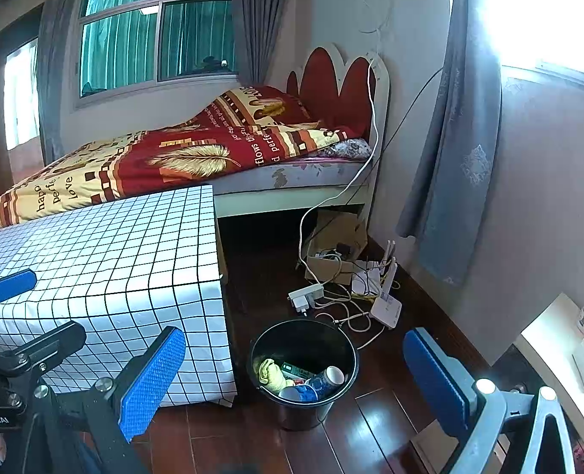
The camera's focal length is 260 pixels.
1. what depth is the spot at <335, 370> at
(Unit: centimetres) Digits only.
54.5
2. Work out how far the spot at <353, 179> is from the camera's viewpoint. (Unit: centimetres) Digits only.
111.5
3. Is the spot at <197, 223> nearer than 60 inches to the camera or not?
Yes.
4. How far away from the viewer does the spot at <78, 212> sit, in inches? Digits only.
27.1
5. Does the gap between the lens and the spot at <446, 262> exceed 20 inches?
Yes.
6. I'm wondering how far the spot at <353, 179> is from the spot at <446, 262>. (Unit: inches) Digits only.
23.8
